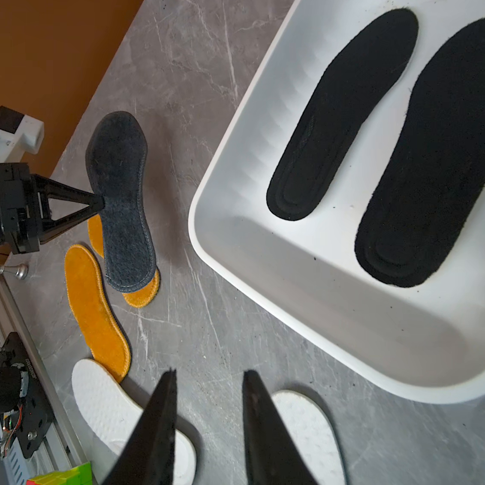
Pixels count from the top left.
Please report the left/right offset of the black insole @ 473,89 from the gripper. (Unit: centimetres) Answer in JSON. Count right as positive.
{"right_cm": 22}
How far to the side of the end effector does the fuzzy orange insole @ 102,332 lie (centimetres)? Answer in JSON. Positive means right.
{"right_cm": -15}
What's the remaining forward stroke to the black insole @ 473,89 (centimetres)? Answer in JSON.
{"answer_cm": 20}
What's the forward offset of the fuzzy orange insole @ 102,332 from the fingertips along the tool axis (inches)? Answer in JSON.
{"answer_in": 9}
